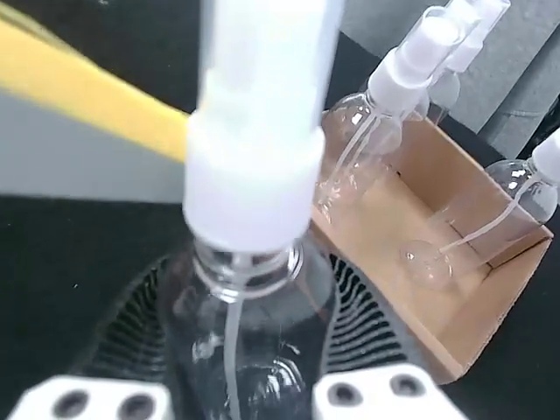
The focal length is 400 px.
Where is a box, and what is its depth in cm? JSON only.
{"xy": [453, 321], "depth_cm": 25.4}
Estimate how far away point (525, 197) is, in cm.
21.2
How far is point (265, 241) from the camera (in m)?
0.085
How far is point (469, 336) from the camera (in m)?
0.218
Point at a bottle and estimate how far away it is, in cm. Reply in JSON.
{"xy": [493, 216], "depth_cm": 22.1}
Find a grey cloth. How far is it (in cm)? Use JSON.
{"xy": [512, 80], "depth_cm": 51.2}
